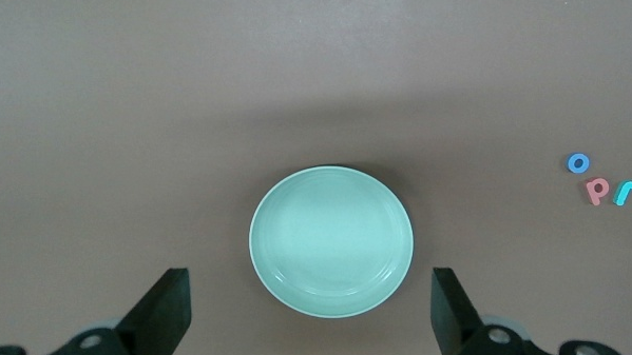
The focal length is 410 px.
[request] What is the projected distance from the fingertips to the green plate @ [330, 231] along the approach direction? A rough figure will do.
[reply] Roughly 34 centimeters
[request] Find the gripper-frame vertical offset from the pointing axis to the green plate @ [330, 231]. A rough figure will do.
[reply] 10 centimeters down
